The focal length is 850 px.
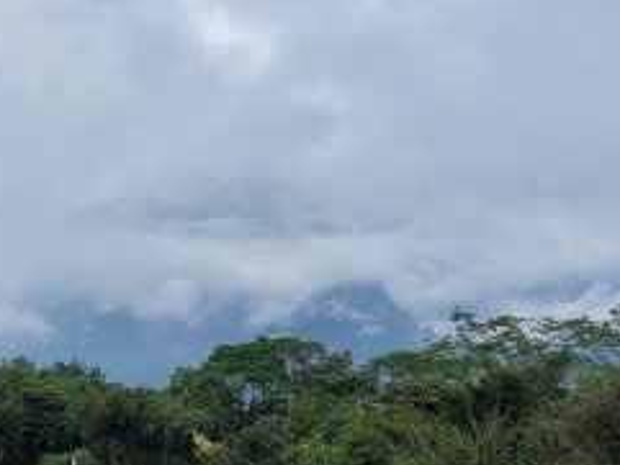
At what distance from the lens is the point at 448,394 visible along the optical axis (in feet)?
126

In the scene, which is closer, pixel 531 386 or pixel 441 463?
pixel 441 463

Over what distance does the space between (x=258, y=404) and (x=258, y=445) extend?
18.9 m

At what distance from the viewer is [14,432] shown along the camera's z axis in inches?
2097

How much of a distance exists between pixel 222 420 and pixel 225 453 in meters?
11.7

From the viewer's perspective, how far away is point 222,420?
4702cm

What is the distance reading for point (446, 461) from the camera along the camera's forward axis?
26834 mm

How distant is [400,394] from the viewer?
41.6 meters

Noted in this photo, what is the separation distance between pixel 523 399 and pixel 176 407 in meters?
17.4

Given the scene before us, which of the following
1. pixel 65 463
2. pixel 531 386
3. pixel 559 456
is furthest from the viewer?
pixel 65 463

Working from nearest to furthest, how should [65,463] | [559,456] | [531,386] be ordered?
[559,456] → [531,386] → [65,463]

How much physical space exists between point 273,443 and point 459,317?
21.7 metres

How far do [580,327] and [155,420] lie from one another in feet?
80.2

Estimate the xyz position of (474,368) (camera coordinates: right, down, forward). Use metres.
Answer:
(9.03, 7.66, 48.44)

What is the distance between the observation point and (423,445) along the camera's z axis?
27883 mm

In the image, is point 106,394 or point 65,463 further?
point 65,463

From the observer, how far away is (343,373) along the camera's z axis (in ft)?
184

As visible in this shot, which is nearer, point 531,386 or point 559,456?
point 559,456

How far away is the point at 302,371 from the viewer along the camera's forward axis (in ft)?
184

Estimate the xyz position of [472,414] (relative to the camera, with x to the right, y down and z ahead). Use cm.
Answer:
(689, 792, 3740)

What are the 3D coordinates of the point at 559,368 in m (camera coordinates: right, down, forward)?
(11.61, 6.48, 41.39)

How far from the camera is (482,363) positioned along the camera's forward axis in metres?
48.0

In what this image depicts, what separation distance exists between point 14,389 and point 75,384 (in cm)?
714
